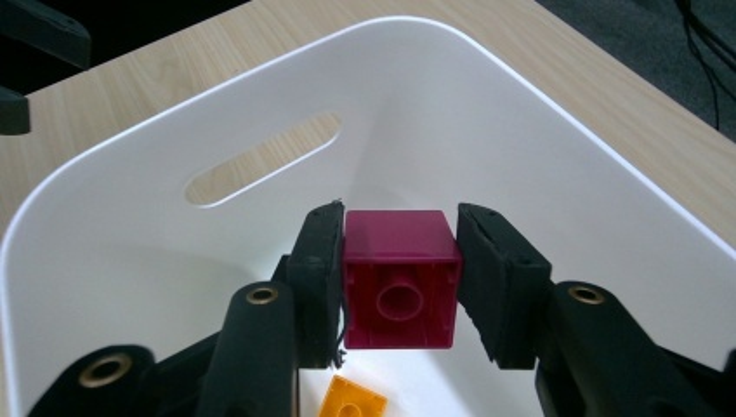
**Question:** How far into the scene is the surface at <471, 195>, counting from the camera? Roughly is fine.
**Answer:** Somewhere near 0.20 metres.

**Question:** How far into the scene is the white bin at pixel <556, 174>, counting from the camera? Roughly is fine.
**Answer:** Somewhere near 0.14 metres.

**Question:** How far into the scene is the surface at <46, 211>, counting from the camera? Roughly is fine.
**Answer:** Somewhere near 0.13 metres.

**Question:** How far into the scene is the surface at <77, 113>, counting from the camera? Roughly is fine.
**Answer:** Somewhere near 0.34 metres.

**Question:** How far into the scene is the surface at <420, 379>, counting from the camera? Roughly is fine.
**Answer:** Somewhere near 0.22 metres.

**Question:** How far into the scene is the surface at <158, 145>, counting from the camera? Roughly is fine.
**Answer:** Somewhere near 0.14 metres.

